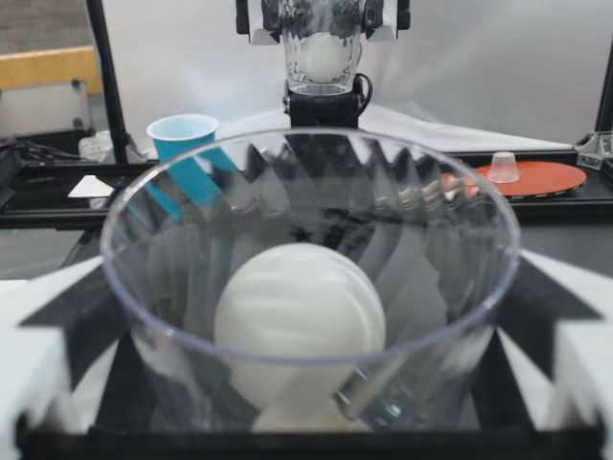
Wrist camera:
Input: In this picture, how far from the camera is the orange plate?
Output: Around 88.7cm.
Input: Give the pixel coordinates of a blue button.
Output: I don't see a blue button.
Input: Determine whether pixel x=532, y=134 or pixel x=69, y=68 is closer to the camera.
Output: Should be pixel x=532, y=134.
Input: Checking: how far is pixel x=174, y=45 from my camera right now?
Output: I'd estimate 109.4cm.
